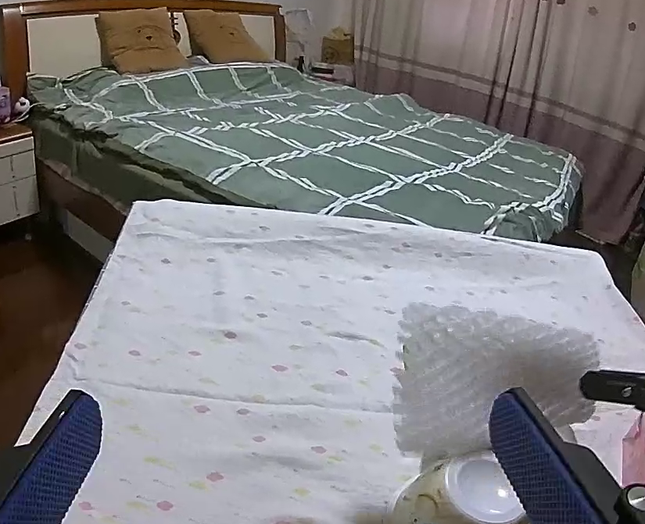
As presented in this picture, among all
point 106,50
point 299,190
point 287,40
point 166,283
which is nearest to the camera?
point 166,283

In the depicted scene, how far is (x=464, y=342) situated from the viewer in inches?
10.77

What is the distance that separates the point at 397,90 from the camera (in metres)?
3.36

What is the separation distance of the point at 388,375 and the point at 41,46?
2222mm

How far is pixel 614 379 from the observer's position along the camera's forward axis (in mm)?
254

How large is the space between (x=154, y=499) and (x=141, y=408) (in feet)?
0.26

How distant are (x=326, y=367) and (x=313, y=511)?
14.0cm

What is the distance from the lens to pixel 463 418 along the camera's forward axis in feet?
0.88

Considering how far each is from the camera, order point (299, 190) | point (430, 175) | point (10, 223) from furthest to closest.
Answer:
point (10, 223) > point (430, 175) > point (299, 190)

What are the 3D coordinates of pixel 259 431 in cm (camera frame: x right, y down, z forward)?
(-4.3, 12.0, 32.3)

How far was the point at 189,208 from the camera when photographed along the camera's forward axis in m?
0.57

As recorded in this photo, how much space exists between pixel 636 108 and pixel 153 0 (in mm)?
2937

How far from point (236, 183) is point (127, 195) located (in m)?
0.42

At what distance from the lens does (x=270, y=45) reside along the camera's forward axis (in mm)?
2995

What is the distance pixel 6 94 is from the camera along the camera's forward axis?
1655 millimetres

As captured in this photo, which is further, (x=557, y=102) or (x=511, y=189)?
(x=557, y=102)

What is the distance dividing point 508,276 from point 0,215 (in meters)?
1.89

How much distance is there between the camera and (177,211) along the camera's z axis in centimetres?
56.7

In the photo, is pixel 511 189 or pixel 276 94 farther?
pixel 276 94

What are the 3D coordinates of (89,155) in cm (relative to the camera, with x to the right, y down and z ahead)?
(-79.5, -36.9, 148.6)

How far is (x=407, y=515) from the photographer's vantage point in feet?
0.83

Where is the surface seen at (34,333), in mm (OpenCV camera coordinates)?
(-947, 238, 1369)

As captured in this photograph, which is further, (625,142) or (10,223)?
(625,142)
